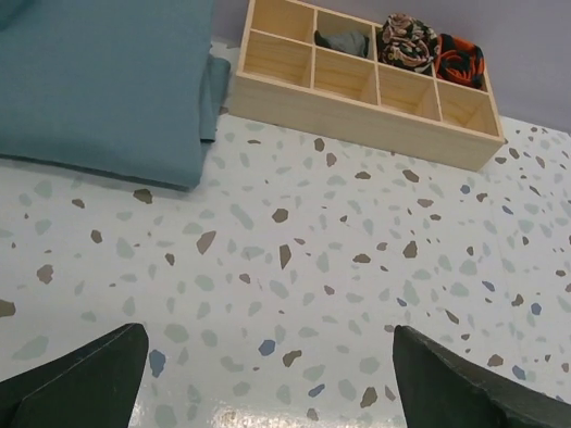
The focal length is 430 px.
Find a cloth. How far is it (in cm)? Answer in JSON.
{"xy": [407, 43], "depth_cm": 49.9}
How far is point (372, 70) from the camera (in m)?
0.486
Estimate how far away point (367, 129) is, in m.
0.472
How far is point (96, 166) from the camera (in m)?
0.368
